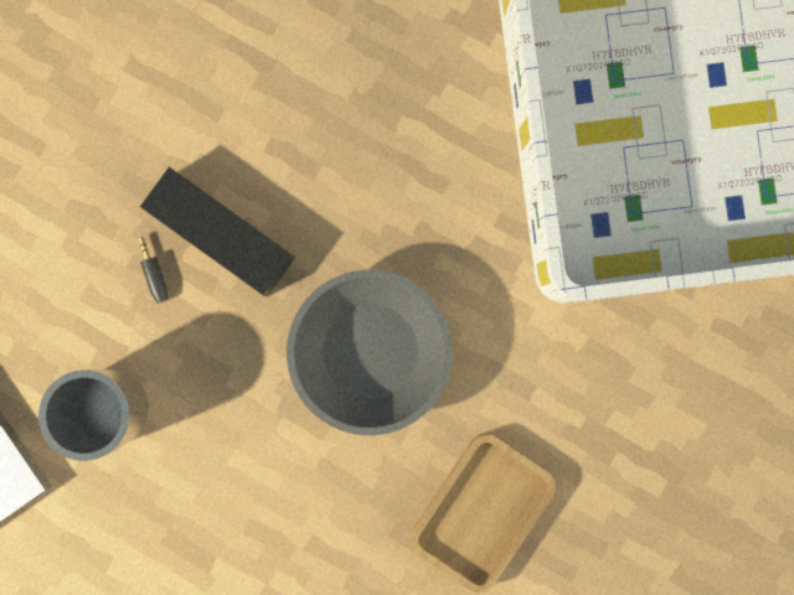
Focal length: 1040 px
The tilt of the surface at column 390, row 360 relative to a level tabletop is 0°.
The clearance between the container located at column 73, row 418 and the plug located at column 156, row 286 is 4.5 cm.
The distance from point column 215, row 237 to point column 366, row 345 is 10.9 cm.
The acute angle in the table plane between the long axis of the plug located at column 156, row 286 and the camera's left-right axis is 71°.
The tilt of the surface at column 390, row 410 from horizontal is 56°.
